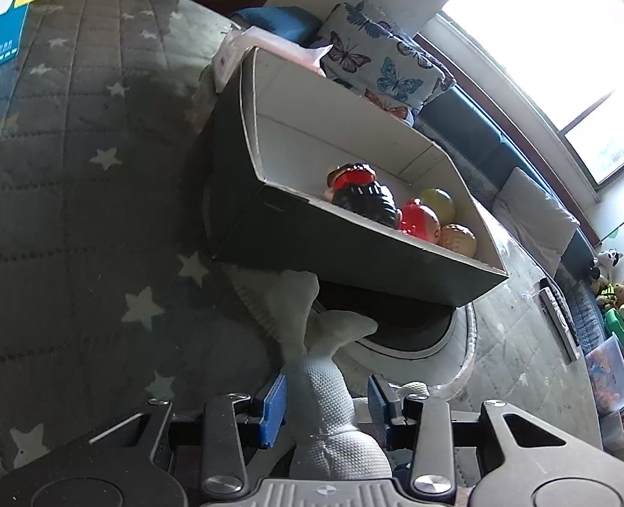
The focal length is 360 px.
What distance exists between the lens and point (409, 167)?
1.401ft

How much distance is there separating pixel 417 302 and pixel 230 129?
0.738 feet

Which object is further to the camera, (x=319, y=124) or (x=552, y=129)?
(x=552, y=129)

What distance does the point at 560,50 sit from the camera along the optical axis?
5.926 ft

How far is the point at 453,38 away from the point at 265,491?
2.528 metres

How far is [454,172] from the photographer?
1.305 ft

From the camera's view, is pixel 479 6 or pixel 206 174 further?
pixel 479 6

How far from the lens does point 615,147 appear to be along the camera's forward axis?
2044 millimetres

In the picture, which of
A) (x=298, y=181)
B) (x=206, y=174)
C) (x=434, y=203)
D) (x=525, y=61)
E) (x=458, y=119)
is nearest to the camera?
(x=206, y=174)

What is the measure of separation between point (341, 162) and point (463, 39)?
2224 millimetres

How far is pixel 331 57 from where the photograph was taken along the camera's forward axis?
4.528 feet

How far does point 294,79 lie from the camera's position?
1.015 feet

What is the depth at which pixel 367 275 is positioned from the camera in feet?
0.851

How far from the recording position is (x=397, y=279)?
0.890 ft

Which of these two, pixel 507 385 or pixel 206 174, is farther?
pixel 507 385

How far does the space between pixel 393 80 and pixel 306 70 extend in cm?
132.5

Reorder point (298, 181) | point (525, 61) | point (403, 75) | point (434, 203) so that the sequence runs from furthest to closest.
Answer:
1. point (525, 61)
2. point (403, 75)
3. point (434, 203)
4. point (298, 181)

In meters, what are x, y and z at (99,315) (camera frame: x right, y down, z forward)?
(-0.109, 0.029, 0.154)

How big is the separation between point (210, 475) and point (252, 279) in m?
0.169

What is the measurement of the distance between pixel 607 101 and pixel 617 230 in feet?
3.461

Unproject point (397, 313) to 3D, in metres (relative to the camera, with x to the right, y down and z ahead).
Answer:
(0.073, 0.051, 0.295)

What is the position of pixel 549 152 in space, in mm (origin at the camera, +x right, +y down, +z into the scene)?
(1777, -824, 2164)

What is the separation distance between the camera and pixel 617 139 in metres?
1.994
